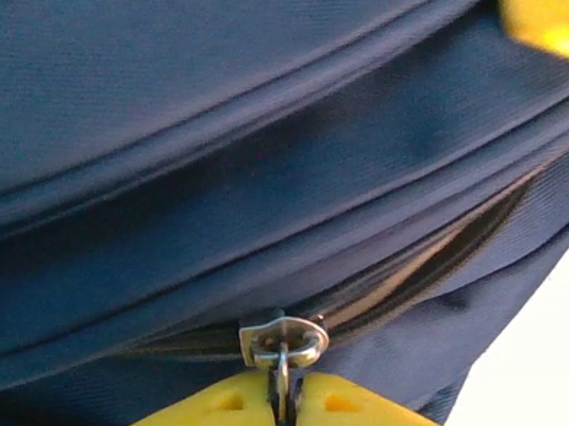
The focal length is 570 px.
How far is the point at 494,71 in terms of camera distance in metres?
0.102

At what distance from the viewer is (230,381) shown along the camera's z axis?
86mm

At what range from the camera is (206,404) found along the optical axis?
3.10 inches

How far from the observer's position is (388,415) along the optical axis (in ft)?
0.249

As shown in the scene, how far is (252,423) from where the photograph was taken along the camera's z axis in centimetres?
7.3

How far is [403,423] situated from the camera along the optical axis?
7.3 cm

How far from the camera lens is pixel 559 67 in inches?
4.05
